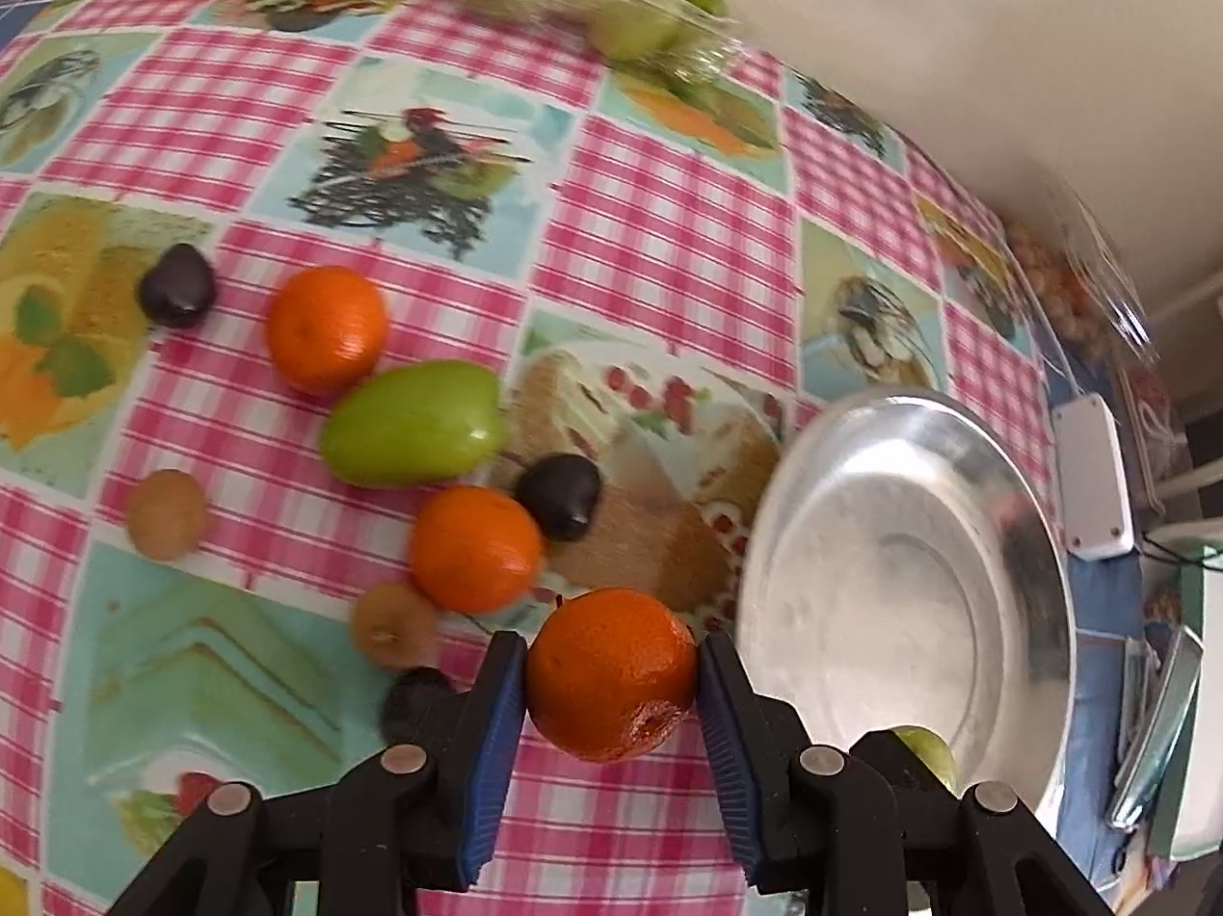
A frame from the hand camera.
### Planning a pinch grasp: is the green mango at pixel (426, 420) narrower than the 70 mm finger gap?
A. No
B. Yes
B. Yes

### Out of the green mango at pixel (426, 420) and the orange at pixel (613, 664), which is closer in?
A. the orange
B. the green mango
A. the orange

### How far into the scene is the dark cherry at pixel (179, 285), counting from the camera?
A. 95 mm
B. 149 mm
B. 149 mm

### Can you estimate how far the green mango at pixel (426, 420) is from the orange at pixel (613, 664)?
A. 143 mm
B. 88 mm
B. 88 mm

